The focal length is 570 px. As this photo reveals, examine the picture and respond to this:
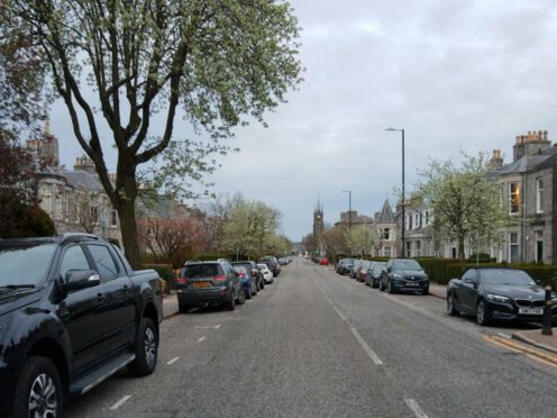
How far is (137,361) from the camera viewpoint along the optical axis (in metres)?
7.63

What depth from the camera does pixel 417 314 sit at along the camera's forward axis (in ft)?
55.4

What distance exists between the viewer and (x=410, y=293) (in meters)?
27.4

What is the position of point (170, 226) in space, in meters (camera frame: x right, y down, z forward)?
(-7.71, 1.24, 40.86)

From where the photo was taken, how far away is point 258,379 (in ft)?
25.0

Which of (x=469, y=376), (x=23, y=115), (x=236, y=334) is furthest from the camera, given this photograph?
(x=236, y=334)

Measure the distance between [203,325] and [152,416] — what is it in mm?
8493

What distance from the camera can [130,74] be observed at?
53.5 ft

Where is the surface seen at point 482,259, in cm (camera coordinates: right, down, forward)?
(1346, 330, 3763)

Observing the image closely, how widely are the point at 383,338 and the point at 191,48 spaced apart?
8.74 metres

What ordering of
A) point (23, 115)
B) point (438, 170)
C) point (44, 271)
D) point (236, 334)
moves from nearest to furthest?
point (44, 271), point (23, 115), point (236, 334), point (438, 170)

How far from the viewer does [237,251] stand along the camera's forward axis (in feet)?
162

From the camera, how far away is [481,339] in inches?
452

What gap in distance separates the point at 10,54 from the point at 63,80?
27.1 ft

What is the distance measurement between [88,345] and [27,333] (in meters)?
1.30

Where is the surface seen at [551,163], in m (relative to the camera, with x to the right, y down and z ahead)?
(15.34, -2.55, 31.92)

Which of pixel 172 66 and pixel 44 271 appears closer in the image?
pixel 44 271

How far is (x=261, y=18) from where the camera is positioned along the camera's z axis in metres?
15.7

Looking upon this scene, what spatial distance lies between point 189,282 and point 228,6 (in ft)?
26.9

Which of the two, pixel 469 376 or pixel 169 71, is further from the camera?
pixel 169 71

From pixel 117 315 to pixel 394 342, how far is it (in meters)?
6.02

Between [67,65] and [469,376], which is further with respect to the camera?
[67,65]

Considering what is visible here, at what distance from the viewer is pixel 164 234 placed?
37105 mm
